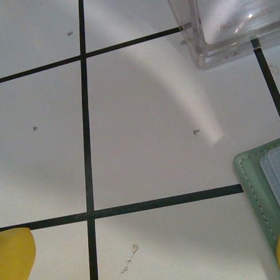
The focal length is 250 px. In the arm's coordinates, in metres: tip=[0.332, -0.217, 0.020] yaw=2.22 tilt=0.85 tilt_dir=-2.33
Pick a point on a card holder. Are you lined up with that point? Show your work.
Card holder: pixel (266, 187)
Spot straight below the gripper: (161, 242)
Gap right in the picture ≈ 0.045 m
Gap up in the picture ≈ 0.021 m
Picture right, in the arm's axes = (cos(yaw), sin(yaw)) = (cos(2.22), sin(2.22)) = (-0.605, 0.797)
Picture up, in the arm's axes = (-sin(yaw), cos(yaw)) = (-0.797, -0.605)
Move = gap right * picture right + gap up * picture up = 0.045 * (-0.605, 0.797) + 0.021 * (-0.797, -0.605) = (-0.044, 0.023) m
Target = tip + move = (0.332, -0.217) + (-0.044, 0.023) = (0.288, -0.194) m
Length of the move = sqrt((-0.044)^2 + 0.023^2) = 0.050 m
Lined up (within 0.02 m)? 0.050 >= 0.02, so no
